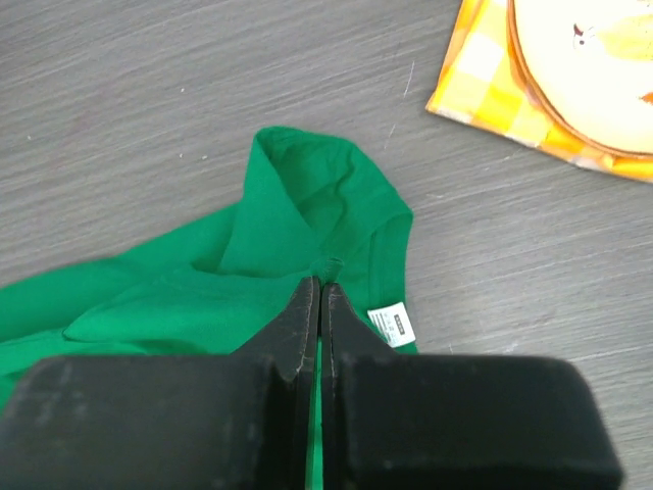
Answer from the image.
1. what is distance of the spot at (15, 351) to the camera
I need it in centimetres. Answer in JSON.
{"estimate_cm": 32.6}
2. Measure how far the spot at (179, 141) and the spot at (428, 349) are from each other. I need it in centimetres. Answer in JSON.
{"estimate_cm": 26.3}
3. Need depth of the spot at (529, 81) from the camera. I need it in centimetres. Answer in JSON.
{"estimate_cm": 26.3}
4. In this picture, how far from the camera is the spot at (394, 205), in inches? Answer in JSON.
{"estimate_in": 11.6}
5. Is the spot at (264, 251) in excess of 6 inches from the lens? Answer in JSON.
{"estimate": true}
